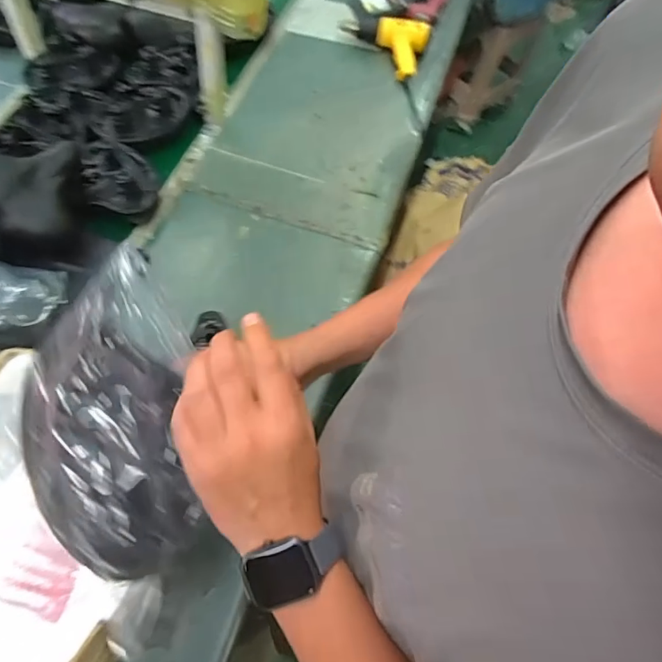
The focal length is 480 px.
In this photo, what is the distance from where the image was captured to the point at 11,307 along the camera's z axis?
0.783 meters

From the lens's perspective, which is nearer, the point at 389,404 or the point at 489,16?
the point at 389,404

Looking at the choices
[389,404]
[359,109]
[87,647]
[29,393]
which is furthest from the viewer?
[359,109]

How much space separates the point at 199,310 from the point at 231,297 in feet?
0.254

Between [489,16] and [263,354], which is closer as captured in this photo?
[263,354]

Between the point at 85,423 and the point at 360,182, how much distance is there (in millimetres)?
1008

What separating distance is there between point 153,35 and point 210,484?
1.432m

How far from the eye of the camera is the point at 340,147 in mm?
1308

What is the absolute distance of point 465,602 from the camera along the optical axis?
21.9 cm

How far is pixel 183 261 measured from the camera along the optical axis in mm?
1036

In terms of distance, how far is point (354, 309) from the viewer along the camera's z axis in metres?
0.539

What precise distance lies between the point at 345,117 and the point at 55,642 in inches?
52.55

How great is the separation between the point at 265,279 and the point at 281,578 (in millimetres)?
801

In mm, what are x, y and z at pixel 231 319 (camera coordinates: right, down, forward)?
(-208, -23, 945)

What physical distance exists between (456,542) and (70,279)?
3.114 ft

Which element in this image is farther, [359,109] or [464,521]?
[359,109]

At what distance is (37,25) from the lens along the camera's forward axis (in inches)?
46.97

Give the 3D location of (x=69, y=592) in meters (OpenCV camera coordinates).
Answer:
(-0.359, 0.358, 0.603)

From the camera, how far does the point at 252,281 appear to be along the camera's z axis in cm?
104.0

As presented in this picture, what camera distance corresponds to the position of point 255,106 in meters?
1.311

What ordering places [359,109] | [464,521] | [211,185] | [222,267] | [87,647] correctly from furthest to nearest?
[359,109]
[211,185]
[222,267]
[87,647]
[464,521]

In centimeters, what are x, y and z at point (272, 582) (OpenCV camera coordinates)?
(-4.1, 16.5, 30.8)

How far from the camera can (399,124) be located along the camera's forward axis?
4.570 feet
